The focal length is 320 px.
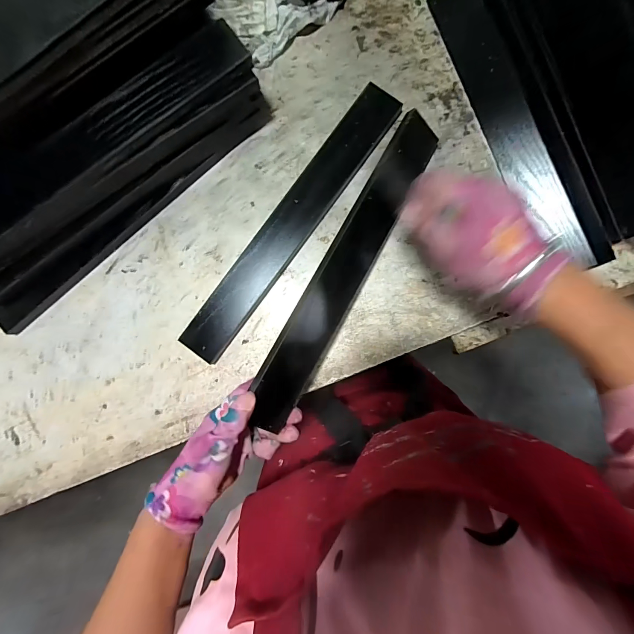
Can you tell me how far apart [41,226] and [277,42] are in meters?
0.350

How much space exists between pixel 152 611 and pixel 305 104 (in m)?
0.544

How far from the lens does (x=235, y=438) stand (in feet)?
0.947

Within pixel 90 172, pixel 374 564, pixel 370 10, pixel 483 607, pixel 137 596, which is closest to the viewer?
pixel 483 607

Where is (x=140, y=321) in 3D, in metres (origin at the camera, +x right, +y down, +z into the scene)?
(-0.222, 0.006, 0.396)

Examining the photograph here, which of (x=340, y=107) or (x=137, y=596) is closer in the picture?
(x=137, y=596)

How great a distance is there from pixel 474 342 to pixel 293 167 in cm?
31.9

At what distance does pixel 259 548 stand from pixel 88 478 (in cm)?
34.0

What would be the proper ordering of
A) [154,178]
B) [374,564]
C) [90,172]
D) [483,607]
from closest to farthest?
[483,607] < [374,564] < [90,172] < [154,178]

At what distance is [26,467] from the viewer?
39.4cm

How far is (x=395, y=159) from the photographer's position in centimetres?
35.5

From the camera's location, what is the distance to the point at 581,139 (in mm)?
378

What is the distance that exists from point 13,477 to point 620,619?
0.578 meters

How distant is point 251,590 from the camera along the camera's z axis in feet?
0.526

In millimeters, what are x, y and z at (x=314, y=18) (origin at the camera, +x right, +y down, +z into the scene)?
(-3, -369, 390)

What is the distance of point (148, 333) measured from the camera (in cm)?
39.5

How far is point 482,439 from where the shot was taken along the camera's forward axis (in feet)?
0.634

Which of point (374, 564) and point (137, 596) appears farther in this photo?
point (137, 596)

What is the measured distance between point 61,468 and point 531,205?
0.663 metres

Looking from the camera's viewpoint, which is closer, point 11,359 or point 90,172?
point 90,172

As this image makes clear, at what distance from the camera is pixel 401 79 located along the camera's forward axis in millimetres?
403

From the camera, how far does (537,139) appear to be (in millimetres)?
380

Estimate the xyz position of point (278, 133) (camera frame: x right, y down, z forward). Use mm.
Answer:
(-49, -233, 400)
